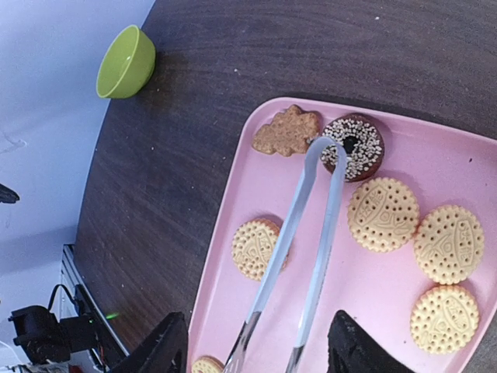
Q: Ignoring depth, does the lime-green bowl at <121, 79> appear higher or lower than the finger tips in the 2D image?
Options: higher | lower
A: higher
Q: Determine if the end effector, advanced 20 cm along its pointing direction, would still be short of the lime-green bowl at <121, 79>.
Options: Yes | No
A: Yes
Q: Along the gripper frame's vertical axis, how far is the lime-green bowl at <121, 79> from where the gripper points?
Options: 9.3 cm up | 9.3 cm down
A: 9.3 cm up
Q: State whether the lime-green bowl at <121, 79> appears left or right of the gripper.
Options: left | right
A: left
